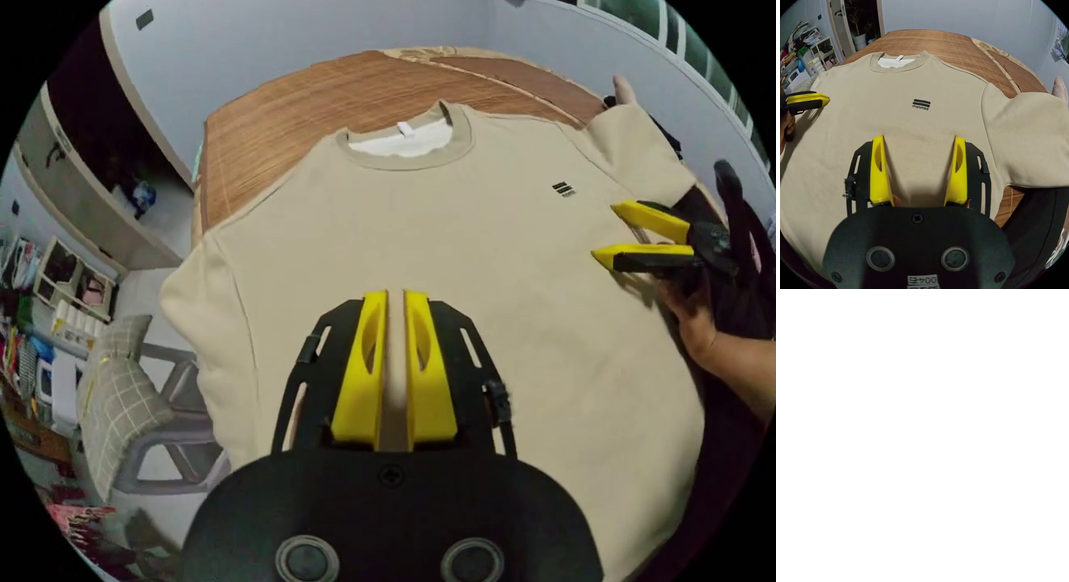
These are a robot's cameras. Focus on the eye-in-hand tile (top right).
Which is closer to where the photo was taken from, the beige sweatshirt at (919, 82) or pixel (957, 61)?
beige sweatshirt at (919, 82)

Figure out whether pixel (911, 188) or pixel (926, 70) is nearer the camera.
pixel (911, 188)

What's the camera depth reading for pixel (892, 92), in cm? Number only.
22.2

Q: distance between pixel (911, 188) and the beige sweatshirt at (919, 82), in cm? Number only.
24.1

depth of pixel (883, 61)
Give it in cm. Number only.
29.3

How far away does pixel (903, 174) sit from the point where this was shot, in cm? Number only.
15.0

Is pixel (854, 141) at less than 23 centimetres from the camera? Answer yes or no.
Yes.

How far is pixel (903, 174) to pixel (892, 92), in cm? Number only.
19.1

